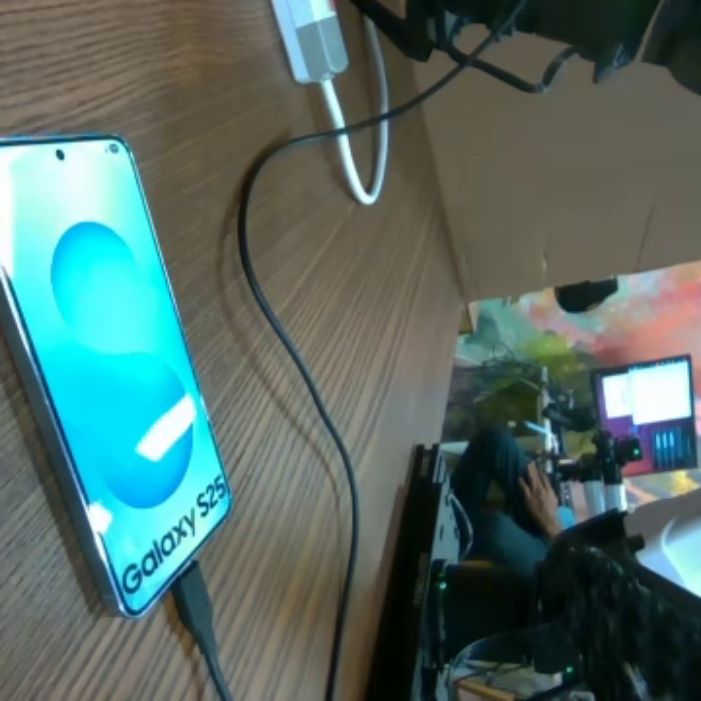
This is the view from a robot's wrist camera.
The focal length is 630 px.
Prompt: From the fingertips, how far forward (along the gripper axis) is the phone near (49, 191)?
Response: about 4.4in

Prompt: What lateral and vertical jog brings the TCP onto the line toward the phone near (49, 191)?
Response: left 2.7in; up 1.3in

